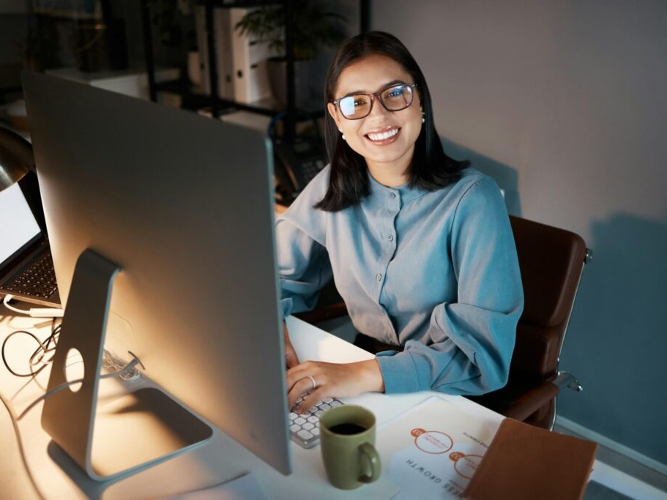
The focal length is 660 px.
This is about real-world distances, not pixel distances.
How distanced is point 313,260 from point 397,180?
30 centimetres

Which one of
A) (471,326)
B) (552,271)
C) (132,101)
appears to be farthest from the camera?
(552,271)

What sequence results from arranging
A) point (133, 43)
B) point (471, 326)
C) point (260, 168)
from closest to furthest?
point (260, 168) → point (471, 326) → point (133, 43)

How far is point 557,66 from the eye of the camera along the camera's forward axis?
1964 millimetres

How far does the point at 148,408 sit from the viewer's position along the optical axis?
1130 millimetres

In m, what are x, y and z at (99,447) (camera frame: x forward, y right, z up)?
(1.04, -0.36, -0.31)

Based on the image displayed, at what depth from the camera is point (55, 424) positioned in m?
1.03

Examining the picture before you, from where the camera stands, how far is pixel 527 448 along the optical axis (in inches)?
38.1

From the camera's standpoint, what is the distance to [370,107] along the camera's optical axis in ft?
4.44

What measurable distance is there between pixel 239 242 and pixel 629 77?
60.5 inches

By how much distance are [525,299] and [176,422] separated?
826 millimetres

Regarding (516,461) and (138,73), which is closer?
(516,461)

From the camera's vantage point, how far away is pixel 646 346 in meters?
2.00

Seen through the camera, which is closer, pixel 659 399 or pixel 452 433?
pixel 452 433

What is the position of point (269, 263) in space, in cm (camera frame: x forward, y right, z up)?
(68, -7, -1)

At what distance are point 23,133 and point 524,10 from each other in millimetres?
1648

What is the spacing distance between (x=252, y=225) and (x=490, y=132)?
5.41 ft

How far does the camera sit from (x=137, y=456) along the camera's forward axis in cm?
101

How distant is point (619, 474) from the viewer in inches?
58.3

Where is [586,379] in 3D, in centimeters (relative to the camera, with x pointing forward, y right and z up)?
(219, 84, -43)

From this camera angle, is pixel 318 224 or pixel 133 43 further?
pixel 133 43

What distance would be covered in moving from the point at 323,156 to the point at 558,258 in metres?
1.17

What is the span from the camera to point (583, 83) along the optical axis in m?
1.93
